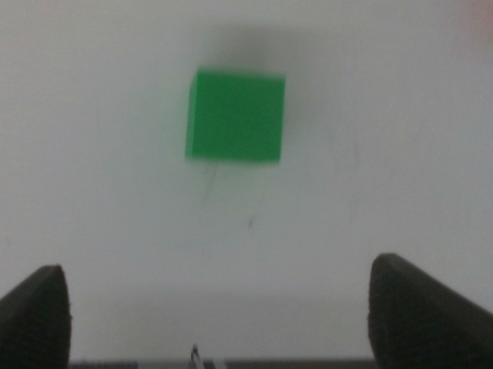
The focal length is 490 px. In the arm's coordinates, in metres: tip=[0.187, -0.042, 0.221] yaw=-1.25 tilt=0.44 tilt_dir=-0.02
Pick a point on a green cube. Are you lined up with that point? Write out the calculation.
Green cube: at (236, 115)
Spot straight below the gripper: (168, 237)
Error right in the picture ≈ 0.034 m
Error up in the picture ≈ 0.069 m
Picture right, in the arm's axes = (cos(yaw), sin(yaw)) = (cos(-1.25), sin(-1.25)) = (0.315, -0.949)
Picture up, in the arm's axes = (-sin(yaw), cos(yaw)) = (0.949, 0.315)
Move = error right · picture right + error up · picture up = 0.034 · (0.315, -0.949) + 0.069 · (0.949, 0.315) = (0.076, -0.011) m
New position = tip + move = (0.187, -0.042) + (0.076, -0.011) = (0.263, -0.053) m
Length of the move = √(0.076² + (-0.011)²) = 0.077 m
Lined up (within 0.02 m)? 0.077 ≥ 0.02, so no
